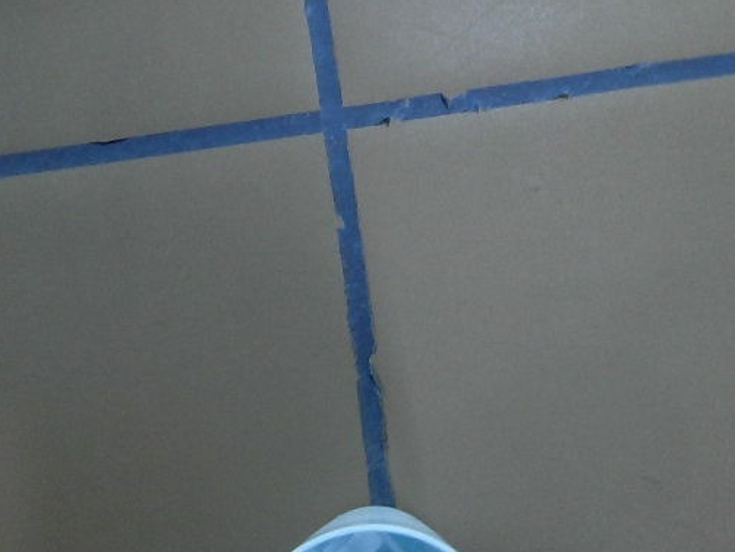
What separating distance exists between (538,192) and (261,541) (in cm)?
18.2

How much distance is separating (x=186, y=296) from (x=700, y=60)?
9.50 inches

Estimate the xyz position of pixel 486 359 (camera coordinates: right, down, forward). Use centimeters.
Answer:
(4.9, 3.4, 27.6)

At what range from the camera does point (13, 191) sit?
0.289 m

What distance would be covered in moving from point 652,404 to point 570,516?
5.6cm

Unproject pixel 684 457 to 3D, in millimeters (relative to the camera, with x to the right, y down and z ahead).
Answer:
(127, 73, 269)

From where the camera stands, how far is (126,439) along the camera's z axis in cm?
27.4

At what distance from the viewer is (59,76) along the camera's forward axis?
0.296 m

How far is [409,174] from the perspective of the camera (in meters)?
0.287

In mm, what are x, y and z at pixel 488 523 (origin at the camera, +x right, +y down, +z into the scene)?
(48, 98, 267)

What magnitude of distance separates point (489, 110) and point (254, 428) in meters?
0.166

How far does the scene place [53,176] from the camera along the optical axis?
0.290 meters

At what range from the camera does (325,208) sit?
0.286 m

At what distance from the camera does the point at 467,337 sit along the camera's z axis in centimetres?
27.7

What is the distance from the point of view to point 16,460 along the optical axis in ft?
0.898

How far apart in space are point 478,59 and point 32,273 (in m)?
0.210

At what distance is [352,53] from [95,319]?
6.18 inches

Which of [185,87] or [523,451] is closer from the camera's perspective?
[523,451]

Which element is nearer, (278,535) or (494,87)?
(278,535)

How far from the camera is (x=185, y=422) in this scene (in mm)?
275
